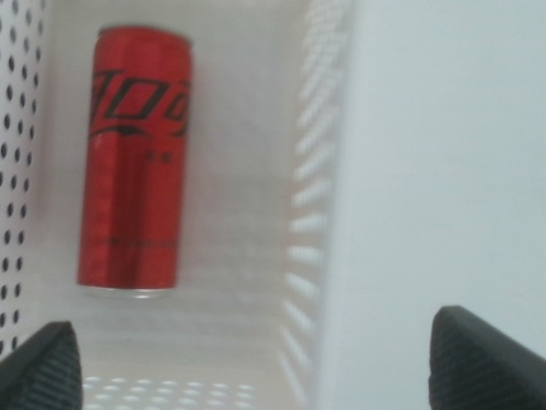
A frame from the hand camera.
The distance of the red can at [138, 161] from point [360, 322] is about 6.4 in.
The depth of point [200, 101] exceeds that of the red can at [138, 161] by 1.9 in.
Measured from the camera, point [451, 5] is 14.2 in away.
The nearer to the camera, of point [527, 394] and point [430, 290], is point [527, 394].
